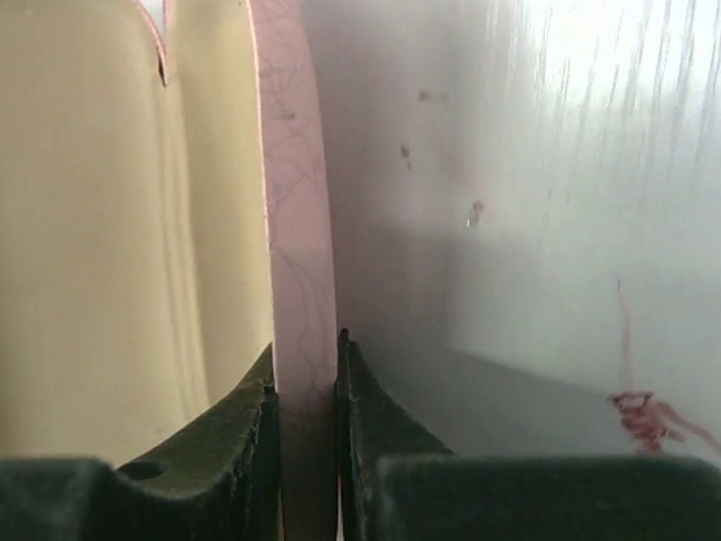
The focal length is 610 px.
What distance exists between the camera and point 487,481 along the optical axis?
3.4 centimetres

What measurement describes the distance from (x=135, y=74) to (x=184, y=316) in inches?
2.69

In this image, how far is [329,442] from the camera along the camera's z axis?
0.350 ft

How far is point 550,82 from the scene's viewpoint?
0.103m

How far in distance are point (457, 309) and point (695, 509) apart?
0.094 metres

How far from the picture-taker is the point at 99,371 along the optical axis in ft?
0.563

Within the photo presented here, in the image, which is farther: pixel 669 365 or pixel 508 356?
pixel 508 356

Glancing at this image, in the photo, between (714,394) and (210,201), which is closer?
(714,394)

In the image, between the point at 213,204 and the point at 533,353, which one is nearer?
the point at 533,353

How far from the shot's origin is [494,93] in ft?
0.363

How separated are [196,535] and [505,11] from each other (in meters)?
0.095

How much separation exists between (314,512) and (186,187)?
0.320 feet

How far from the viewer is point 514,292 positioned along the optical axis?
11.7 cm

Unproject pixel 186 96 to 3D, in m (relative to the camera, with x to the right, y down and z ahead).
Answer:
(-0.046, -0.046, 0.160)

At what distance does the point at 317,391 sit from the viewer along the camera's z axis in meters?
0.104

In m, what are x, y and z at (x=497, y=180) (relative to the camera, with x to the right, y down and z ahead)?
(0.026, -0.017, 0.114)

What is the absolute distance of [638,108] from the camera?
0.312ft

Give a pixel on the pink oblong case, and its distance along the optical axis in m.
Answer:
(303, 212), 0.099 m
